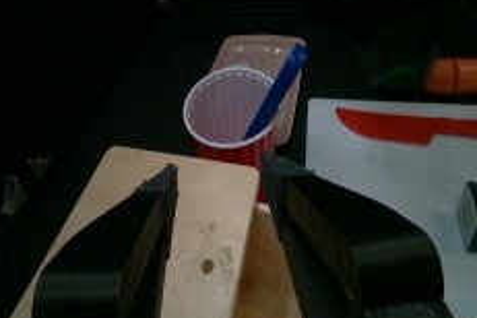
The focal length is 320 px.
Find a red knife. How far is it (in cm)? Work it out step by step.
Pixel: (374, 126)
Opposite edges: (405, 140), (407, 116)
Size in pixels = √((407 − 405)² + (140 − 116)²) = 24 px
True size ≈ 2.8 cm
Depth = focal length × true size ÷ size in pixels = 320 × 2.8 ÷ 24 = 37.3 cm
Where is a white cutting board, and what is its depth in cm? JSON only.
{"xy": [422, 184], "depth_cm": 32.4}
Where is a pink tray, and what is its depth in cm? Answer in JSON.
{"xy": [267, 54], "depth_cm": 51.8}
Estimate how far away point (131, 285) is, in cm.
7.8
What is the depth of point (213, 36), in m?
0.582
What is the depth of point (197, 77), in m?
0.513
